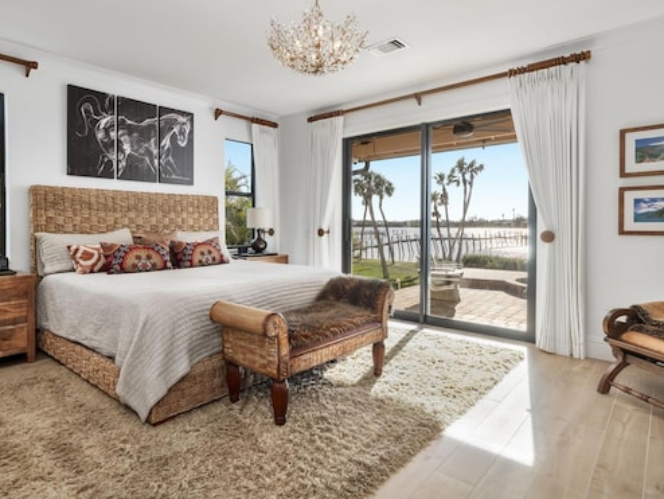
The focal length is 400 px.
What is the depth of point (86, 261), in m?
3.396
